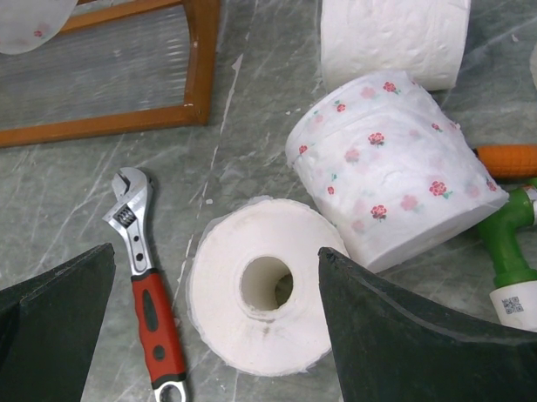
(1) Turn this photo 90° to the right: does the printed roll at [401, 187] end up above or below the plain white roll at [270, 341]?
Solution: below
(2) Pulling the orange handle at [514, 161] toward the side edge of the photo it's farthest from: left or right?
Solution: left
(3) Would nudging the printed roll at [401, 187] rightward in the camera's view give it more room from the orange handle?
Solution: no
